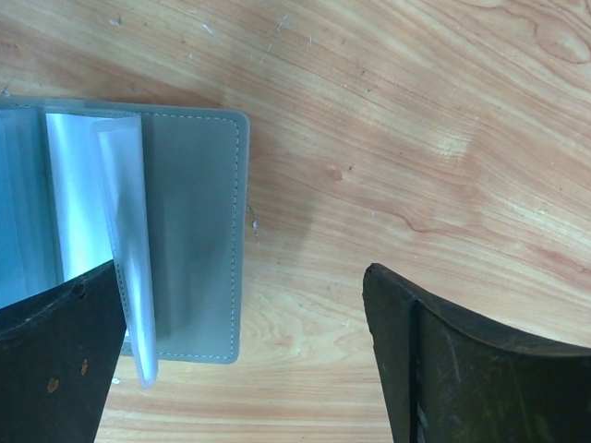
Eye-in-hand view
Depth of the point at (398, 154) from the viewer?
About 7.7 in
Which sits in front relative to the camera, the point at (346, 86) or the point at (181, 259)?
The point at (181, 259)
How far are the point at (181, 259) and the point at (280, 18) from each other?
About 4.0 in
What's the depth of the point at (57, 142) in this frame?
About 5.1 in
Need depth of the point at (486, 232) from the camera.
About 9.3 in
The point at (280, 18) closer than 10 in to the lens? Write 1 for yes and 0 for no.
1
